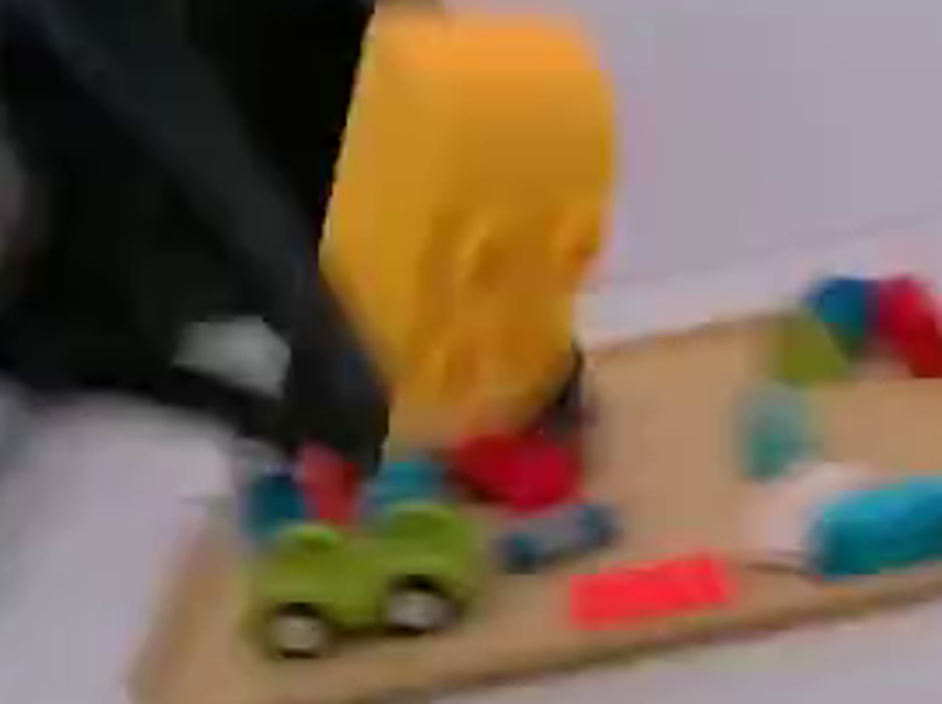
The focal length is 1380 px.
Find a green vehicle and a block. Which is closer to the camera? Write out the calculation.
Green vehicle: pixel (400, 572), depth ≈ 54.5 cm
Block: pixel (471, 194), depth ≈ 17.2 cm
Compare the depths: 17.2 < 54.5
Answer: block
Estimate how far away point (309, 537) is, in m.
0.569
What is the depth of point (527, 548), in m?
0.582
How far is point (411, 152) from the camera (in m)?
0.173
